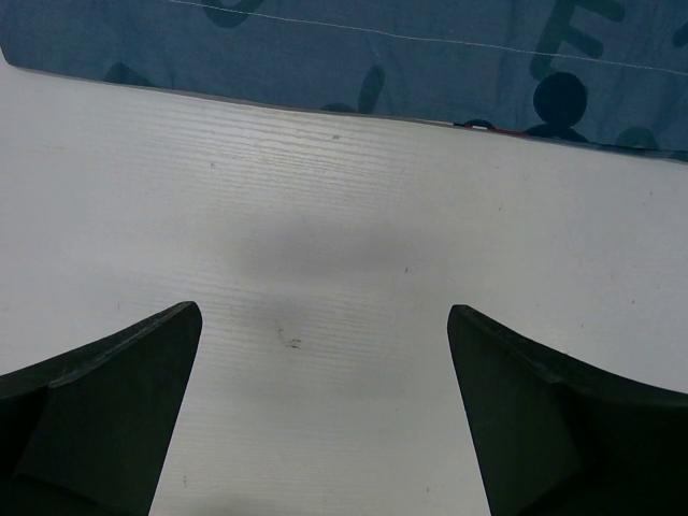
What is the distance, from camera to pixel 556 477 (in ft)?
0.249

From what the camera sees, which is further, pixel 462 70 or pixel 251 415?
pixel 251 415

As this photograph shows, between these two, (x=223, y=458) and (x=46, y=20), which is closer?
(x=46, y=20)

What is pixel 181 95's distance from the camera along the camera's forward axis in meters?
0.237

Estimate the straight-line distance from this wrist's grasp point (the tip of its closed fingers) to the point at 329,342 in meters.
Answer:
0.122

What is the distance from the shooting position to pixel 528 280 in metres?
0.274

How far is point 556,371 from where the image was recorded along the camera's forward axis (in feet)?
0.279

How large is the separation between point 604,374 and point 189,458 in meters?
0.261

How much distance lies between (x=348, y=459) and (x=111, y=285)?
0.617ft

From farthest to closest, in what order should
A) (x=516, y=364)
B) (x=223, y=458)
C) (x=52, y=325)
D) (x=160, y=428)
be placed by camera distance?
(x=223, y=458) → (x=52, y=325) → (x=160, y=428) → (x=516, y=364)

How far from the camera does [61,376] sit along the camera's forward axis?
0.267 feet

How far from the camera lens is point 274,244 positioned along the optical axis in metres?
0.255

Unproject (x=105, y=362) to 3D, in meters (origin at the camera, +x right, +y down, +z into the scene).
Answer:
(-0.051, 0.021, 0.091)

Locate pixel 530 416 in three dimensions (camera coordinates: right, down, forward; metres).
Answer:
(0.040, 0.032, 0.086)

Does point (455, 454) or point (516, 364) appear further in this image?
point (455, 454)

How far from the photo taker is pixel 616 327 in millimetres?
286

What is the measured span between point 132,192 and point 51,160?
48 mm

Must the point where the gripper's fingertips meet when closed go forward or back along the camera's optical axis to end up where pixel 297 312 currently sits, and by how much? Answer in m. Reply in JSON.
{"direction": "forward", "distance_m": 0.113}

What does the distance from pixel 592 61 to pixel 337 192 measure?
177 mm

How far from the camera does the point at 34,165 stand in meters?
0.236

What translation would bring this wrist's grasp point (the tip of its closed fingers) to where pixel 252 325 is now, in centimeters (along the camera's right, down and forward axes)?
(-4.9, 2.1, 11.1)

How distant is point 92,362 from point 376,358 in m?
0.201

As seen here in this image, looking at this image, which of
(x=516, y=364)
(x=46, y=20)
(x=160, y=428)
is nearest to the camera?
(x=516, y=364)

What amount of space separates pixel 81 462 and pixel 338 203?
195mm

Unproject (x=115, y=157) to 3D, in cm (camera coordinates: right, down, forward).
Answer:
(-12.9, -6.1, 23.9)

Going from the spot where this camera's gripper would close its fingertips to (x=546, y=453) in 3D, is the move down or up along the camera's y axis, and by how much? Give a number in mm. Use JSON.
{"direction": "down", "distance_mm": 19}

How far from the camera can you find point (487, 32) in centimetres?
24.6
